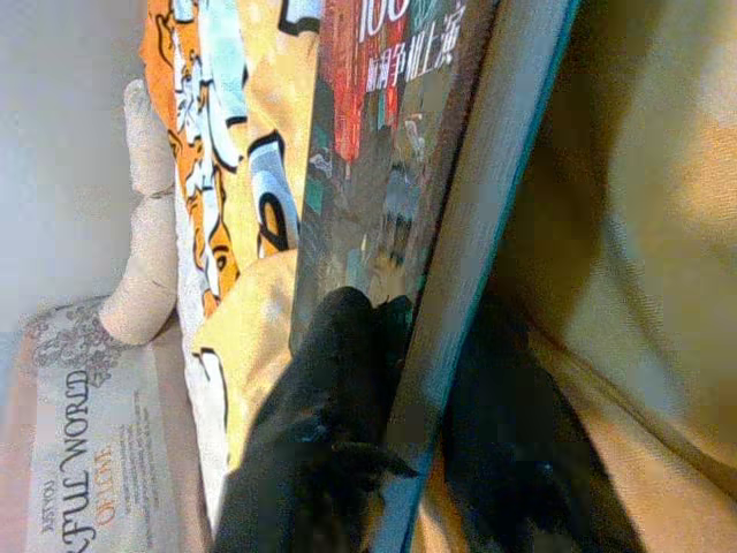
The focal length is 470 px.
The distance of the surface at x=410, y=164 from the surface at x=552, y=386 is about 0.044 m.
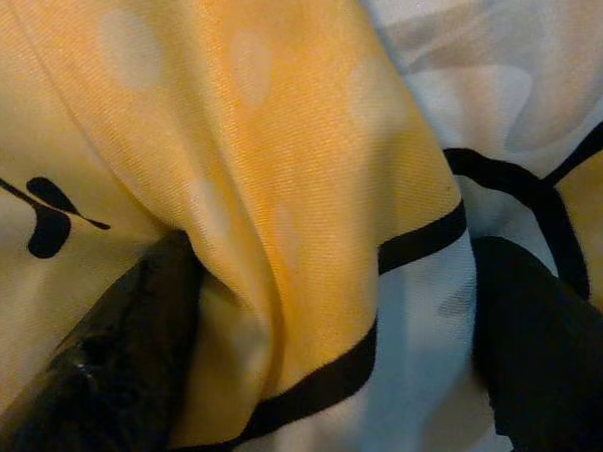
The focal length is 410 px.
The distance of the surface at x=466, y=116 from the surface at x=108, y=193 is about 0.077 m.
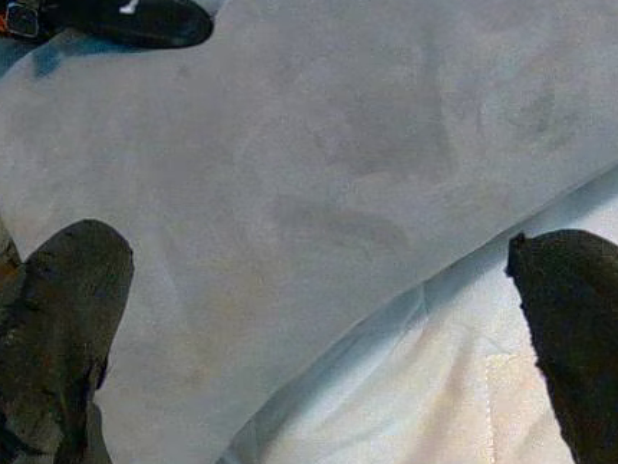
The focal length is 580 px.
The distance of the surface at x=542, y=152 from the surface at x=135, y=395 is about 0.184 m.
